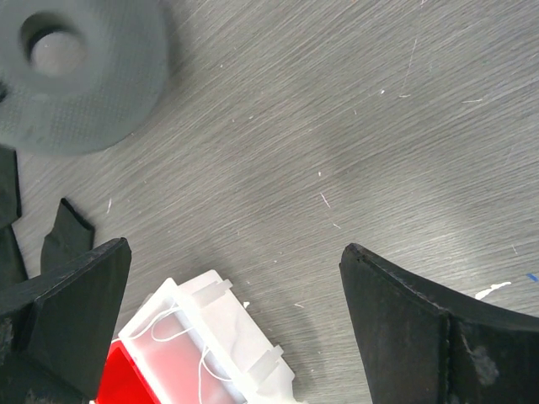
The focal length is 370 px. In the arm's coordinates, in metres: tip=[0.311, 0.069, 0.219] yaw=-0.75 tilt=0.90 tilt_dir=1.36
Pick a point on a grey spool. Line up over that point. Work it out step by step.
Grey spool: at (82, 96)
Spot straight below the gripper: (365, 200)
Gap right in the picture ~ -0.237 m
Gap up in the picture ~ 0.095 m
Picture right, in the arm's axes = (cos(yaw), sin(yaw)) = (cos(-0.75), sin(-0.75)) = (0.732, -0.682)
Picture up, in the arm's axes = (-sin(yaw), cos(yaw)) = (0.682, 0.732)
Move = gap right * picture right + gap up * picture up = -0.237 * (0.732, -0.682) + 0.095 * (0.682, 0.732) = (-0.109, 0.231) m
Goal = tip + move = (0.311, 0.069) + (-0.109, 0.231) = (0.202, 0.300) m
Length of the move = sqrt((-0.109)**2 + 0.231**2) = 0.255 m
Already lined up (within 0.02 m)? 0.255 >= 0.02, so no
